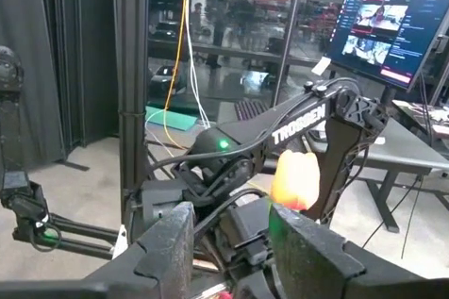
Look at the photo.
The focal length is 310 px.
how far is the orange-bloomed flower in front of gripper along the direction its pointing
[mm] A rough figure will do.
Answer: 120
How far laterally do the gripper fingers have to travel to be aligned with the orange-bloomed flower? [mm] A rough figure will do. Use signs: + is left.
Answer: -57
